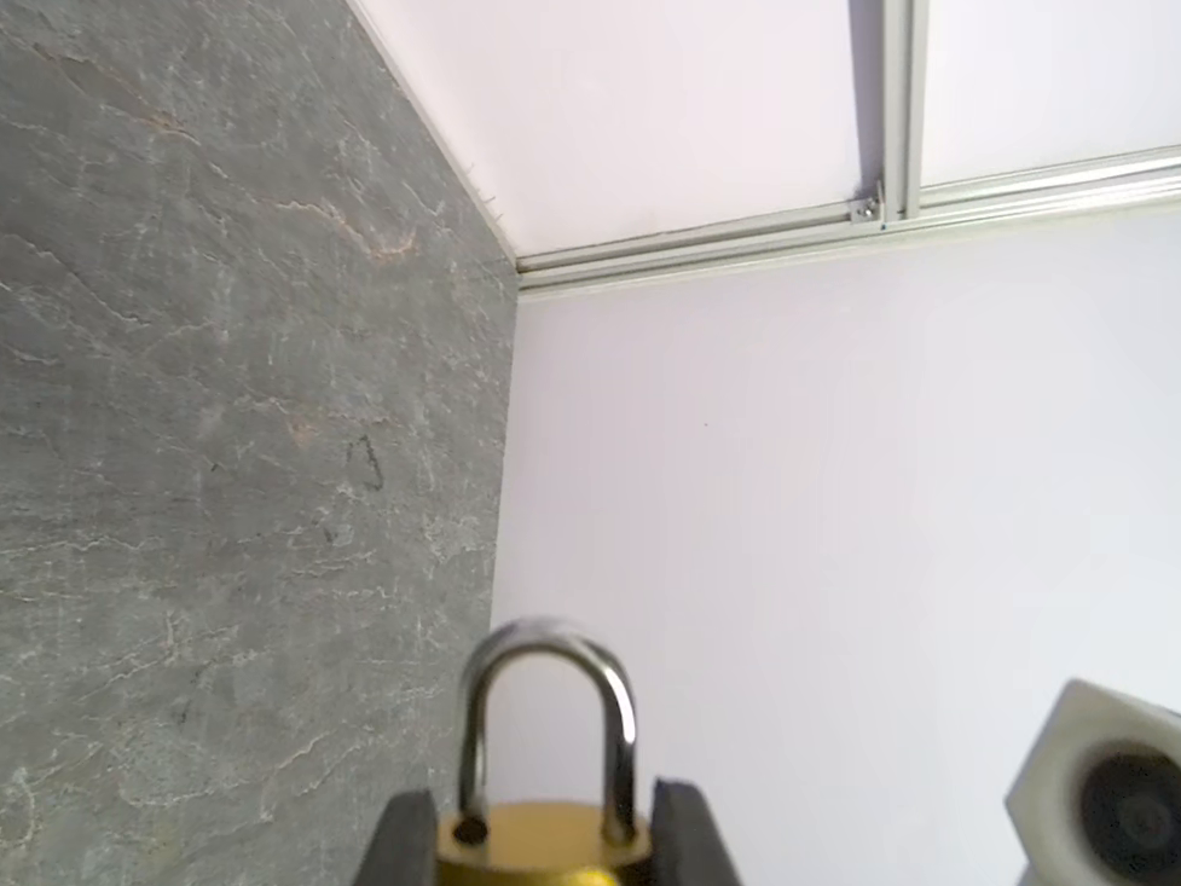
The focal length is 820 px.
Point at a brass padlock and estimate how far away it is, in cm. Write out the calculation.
Location: (538, 864)
Opposite edges: (437, 849), (650, 847)
Size in pixels = sqrt((650 - 437)^2 + (849 - 847)^2) = 213 px
True size: about 2.2 cm
Distance from the camera = focal length * true size / size in pixels = 820 * 2.2 / 213 = 8.5 cm
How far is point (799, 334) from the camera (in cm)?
80.5
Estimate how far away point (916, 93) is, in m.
0.65
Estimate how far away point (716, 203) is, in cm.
83.6
